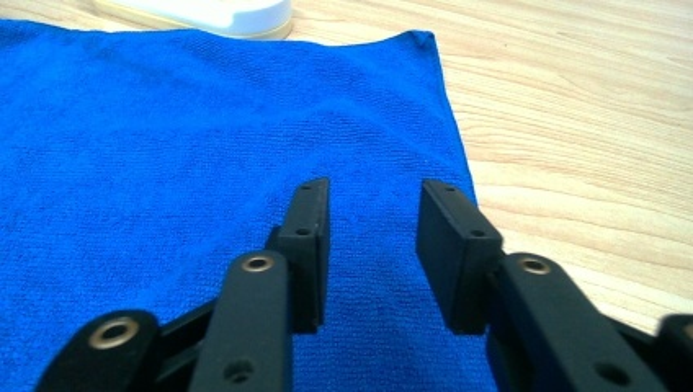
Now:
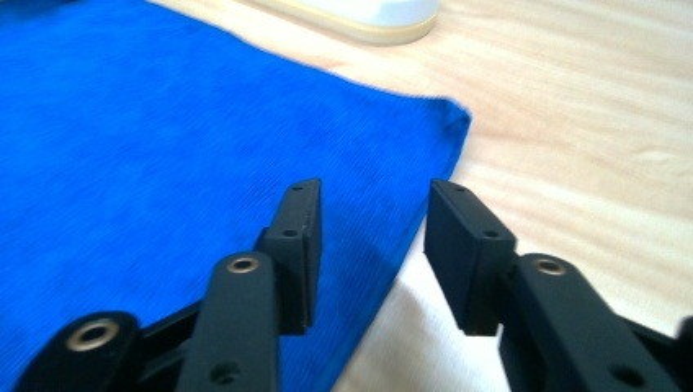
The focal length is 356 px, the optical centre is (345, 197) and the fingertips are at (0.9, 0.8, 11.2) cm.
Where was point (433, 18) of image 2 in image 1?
[288, 23]
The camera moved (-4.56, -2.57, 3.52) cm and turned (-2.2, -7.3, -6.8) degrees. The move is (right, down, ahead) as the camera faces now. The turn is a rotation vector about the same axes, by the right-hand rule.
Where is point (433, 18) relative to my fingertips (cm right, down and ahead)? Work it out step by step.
Match in image 1: (288, 23)
Lens distortion: small
With the camera's turn undone = (288, 23) rotated by (2.2, 7.3, 6.8) degrees = (355, 4)
Shift in x = 355 − 433 = -78 px
Pixels from centre = 355 − 345 = 10 px
Depth = (focal length × move right − pixels from centre × move ahead) ÷ shift = (356 × (-4.56) − 10 × 3.52) ÷ (-78) = (-1623.36 − 35.2) ÷ (-78) = -1658.56 ÷ (-78) = 21.3 cm
Right of the camera ≈ 5.4 cm
Down from the camera ≈ -10.8 cm
From the fingertips = (right, down, depth) − fingertips = (5.4, -10.8, 21.3) − (0.9, 0.8, 11.2) = (4.5, -11.6, 10.1) cm
Between the fingers? no
